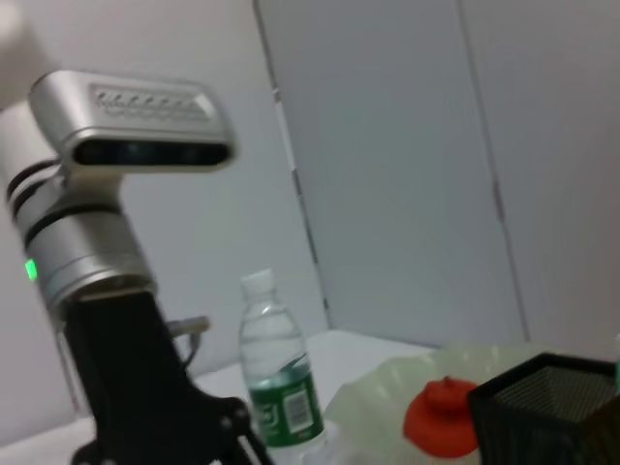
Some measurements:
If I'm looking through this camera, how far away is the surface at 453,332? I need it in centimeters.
74.1 cm
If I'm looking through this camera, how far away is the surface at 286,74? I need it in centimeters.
92.7 cm
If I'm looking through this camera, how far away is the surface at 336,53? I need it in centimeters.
80.6 cm
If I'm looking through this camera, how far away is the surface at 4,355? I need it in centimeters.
78.2 cm
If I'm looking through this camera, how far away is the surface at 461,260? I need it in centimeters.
69.8 cm
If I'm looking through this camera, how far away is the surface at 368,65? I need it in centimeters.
75.6 cm
